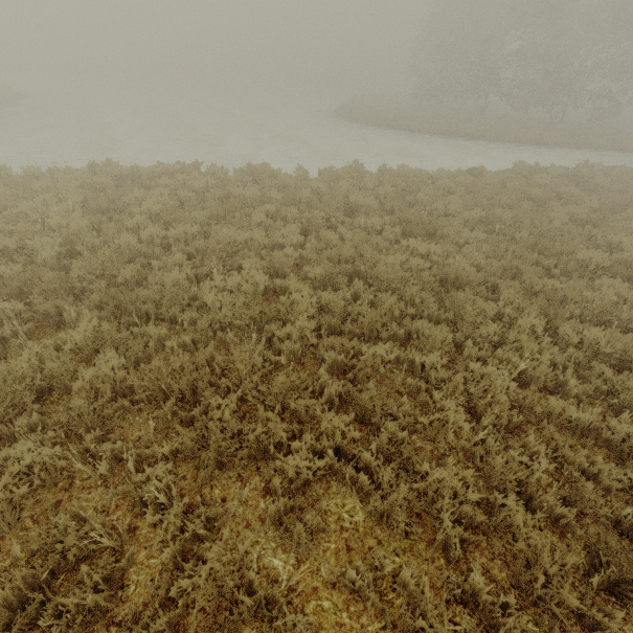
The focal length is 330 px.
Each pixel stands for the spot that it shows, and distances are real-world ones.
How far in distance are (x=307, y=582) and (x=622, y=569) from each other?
9.03 ft

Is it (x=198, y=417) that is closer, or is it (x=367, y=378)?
(x=198, y=417)

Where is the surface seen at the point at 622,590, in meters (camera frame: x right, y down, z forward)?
(2.67, 2.39, 2.91)

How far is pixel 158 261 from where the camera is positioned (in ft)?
22.2

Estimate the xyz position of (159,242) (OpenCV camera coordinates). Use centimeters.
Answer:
(-341, -162, 729)

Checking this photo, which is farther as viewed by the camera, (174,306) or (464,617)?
(174,306)

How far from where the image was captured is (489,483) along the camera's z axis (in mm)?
3707

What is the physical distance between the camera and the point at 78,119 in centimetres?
2192

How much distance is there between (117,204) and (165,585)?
9197 mm

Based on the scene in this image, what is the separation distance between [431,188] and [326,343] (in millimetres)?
8313

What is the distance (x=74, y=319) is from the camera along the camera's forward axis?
17.2 ft

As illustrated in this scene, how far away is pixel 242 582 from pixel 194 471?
126 centimetres

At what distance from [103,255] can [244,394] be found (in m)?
4.60

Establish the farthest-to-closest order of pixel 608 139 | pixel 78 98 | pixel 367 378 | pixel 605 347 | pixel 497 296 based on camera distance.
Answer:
pixel 78 98
pixel 608 139
pixel 497 296
pixel 605 347
pixel 367 378

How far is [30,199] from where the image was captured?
8729mm

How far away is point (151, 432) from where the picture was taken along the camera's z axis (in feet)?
12.5

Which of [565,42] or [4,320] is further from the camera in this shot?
[565,42]

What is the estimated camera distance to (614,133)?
28.6 meters

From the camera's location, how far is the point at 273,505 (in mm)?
3177

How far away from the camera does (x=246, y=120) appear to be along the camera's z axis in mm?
26747

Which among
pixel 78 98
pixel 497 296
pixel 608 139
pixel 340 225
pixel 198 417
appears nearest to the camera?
pixel 198 417
